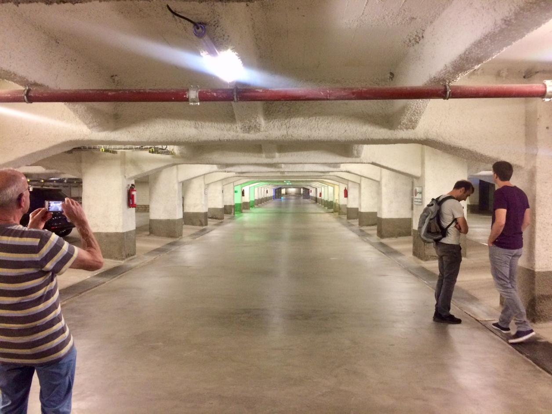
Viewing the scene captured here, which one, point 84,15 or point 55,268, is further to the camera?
point 84,15

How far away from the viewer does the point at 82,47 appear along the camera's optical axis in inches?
185

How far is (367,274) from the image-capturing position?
9.00m

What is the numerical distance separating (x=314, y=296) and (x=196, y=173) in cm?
966

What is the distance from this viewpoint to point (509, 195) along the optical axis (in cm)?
477

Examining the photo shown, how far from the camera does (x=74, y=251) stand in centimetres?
226

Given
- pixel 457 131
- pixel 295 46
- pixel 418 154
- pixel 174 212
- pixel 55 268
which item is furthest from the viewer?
pixel 174 212

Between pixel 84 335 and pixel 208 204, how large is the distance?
19856 millimetres

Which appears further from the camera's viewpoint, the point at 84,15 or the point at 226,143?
the point at 226,143

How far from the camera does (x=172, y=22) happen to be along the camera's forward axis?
3941 millimetres

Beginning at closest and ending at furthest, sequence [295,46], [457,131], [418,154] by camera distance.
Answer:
1. [295,46]
2. [457,131]
3. [418,154]

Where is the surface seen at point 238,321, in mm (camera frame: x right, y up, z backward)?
(-496, -1522, -5727)

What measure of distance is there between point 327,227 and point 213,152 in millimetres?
10095

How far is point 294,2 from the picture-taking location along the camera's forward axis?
145 inches

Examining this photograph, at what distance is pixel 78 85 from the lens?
505cm

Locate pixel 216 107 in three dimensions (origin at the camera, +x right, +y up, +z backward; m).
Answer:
(-0.86, 1.44, -6.18)

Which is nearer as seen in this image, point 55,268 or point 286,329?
point 55,268

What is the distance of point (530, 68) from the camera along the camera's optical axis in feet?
18.3

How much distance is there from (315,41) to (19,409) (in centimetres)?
406

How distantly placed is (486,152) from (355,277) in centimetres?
379

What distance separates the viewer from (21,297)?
2.18 m

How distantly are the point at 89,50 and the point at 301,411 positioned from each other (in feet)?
14.0

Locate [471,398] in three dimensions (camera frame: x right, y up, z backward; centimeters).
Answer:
(163, -159, -356)
